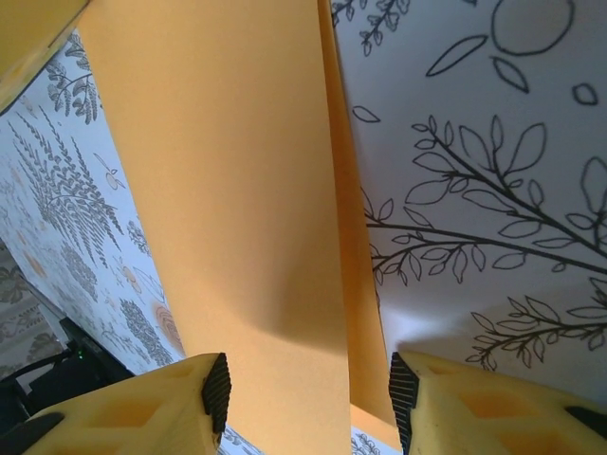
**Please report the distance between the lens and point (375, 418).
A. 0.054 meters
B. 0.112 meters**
B.

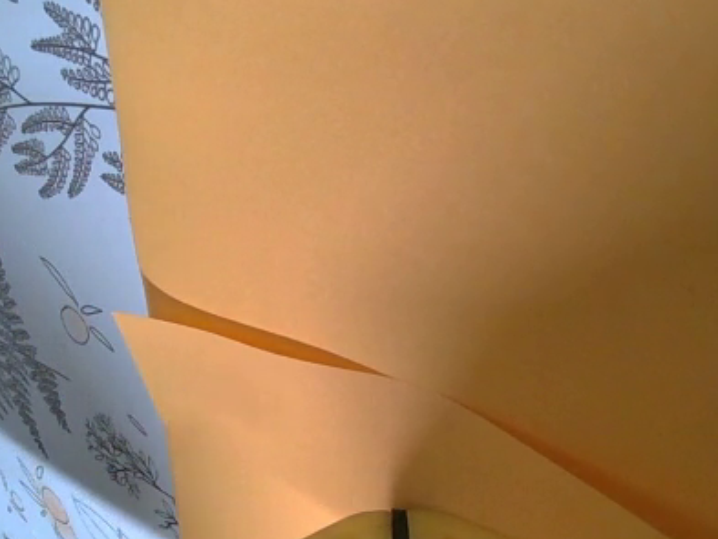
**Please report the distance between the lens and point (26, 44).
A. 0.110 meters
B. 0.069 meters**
A.

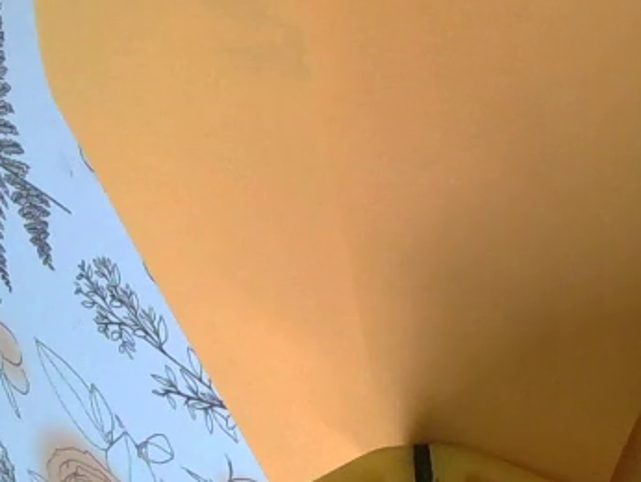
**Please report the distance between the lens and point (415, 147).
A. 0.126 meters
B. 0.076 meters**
B.

